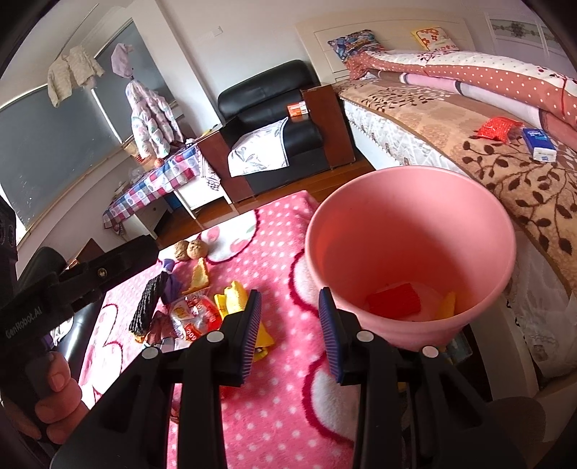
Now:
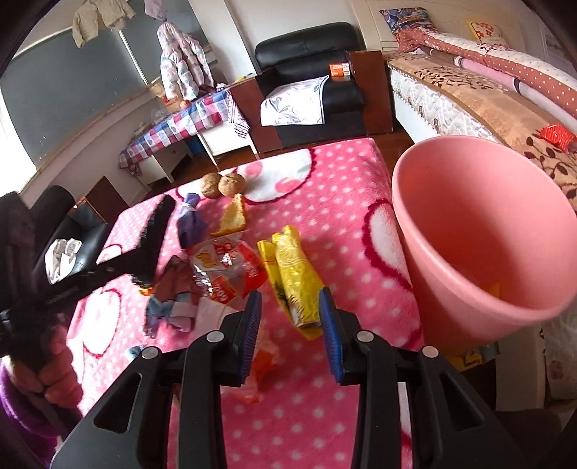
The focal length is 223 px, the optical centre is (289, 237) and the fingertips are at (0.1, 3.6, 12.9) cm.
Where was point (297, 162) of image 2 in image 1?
[246, 223]
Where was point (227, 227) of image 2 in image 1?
[194, 286]
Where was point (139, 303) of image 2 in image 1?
[137, 350]
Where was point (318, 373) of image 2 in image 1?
[276, 393]
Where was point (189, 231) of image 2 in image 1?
[168, 291]
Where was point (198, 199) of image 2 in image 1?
[173, 263]
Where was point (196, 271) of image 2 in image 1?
[174, 321]
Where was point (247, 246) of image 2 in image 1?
[207, 300]
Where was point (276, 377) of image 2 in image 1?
[246, 399]
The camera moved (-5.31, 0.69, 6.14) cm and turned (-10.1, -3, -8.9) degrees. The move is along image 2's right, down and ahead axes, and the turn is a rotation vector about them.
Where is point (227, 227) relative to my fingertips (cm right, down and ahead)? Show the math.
In image 1: (194, 286)
Lens distortion: too large to triangulate
Estimated depth ≈ 24.3 cm
Right of the camera ≈ -7.0 cm
Down from the camera ≈ -1.1 cm
From the fingertips = (right, down, depth) − fingertips = (-7.0, -1.1, 24.3) − (0.1, 3.6, 12.9) = (-7.1, -4.7, 11.4) cm
Is that point where the fingertips would close? no
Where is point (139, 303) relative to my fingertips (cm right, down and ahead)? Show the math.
In image 1: (137, 350)
Lens distortion: too large to triangulate
Estimated depth ≈ 22.1 cm
Right of the camera ≈ -18.6 cm
Down from the camera ≈ 8.2 cm
From the fingertips = (right, down, depth) − fingertips = (-18.6, 8.2, 22.1) − (0.1, 3.6, 12.9) = (-18.7, 4.6, 9.2) cm
Is that point where the fingertips would close? no
